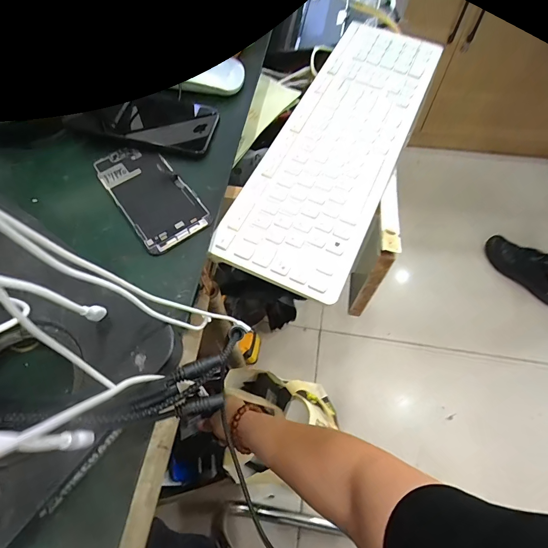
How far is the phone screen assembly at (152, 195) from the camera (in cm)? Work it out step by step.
Endpoints: (120, 149), (183, 241)
Real size ≈ 11.1 cm
Size in pixels = √((183 - 120)² + (241 - 149)²) = 112 px
Focal length ≈ 350 px
Depth = focal length × real size / size in pixels = 350 × 11.1 / 112 = 34.7 cm
